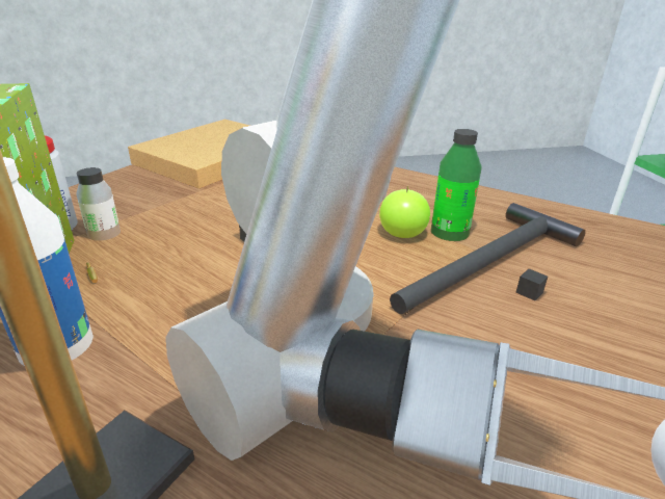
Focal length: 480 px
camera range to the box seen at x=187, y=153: 34.6 in
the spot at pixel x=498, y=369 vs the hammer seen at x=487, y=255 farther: The hammer seen at x=487, y=255
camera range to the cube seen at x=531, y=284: 22.1 in
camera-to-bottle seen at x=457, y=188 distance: 25.4 in
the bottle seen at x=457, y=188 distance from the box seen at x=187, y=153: 19.7 in
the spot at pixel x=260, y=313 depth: 13.3 in
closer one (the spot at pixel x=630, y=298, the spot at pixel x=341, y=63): The spot at pixel x=341, y=63
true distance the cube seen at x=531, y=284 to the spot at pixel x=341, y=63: 15.5 in
